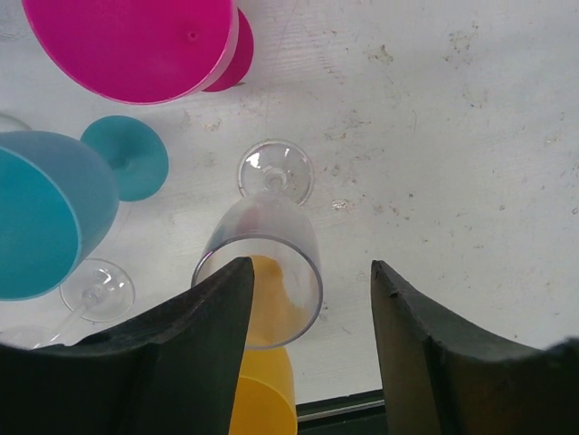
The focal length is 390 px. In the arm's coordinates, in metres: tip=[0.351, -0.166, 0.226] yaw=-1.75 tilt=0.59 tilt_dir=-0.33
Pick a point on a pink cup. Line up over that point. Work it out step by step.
Pink cup: at (125, 63)
Where the gripper would land: (310, 262)
Error right in the image ≈ -0.078 m
Error up in the image ≈ 0.076 m
Image right, in the arm's axes = (cos(yaw), sin(yaw)) = (cos(-1.75), sin(-1.75)) = (-0.178, -0.984)
Image up, in the arm's axes = (-sin(yaw), cos(yaw)) = (0.984, -0.178)
Move = error right × image right + error up × image up = -0.078 × (-0.178, -0.984) + 0.076 × (0.984, -0.178) = (0.089, 0.063) m
New position = tip + move = (0.351, -0.166) + (0.089, 0.063) = (0.440, -0.103) m
Length of the move = √(0.089² + 0.063²) = 0.109 m
Lined up already (within 0.02 m)? 0.109 ≥ 0.02, so no
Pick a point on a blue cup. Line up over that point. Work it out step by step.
Blue cup: at (29, 183)
Where the gripper would land: (310, 262)
Error right in the image ≈ -0.148 m
Error up in the image ≈ 0.017 m
Image right, in the arm's axes = (cos(yaw), sin(yaw)) = (cos(-1.75), sin(-1.75)) = (-0.178, -0.984)
Image up, in the arm's axes = (-sin(yaw), cos(yaw)) = (0.984, -0.178)
Move = error right × image right + error up × image up = -0.148 × (-0.178, -0.984) + 0.017 × (0.984, -0.178) = (0.043, 0.143) m
New position = tip + move = (0.351, -0.166) + (0.043, 0.143) = (0.394, -0.023) m
Length of the move = √(0.043² + 0.143²) = 0.149 m
Lined up already (within 0.02 m)? 0.149 ≥ 0.02, so no
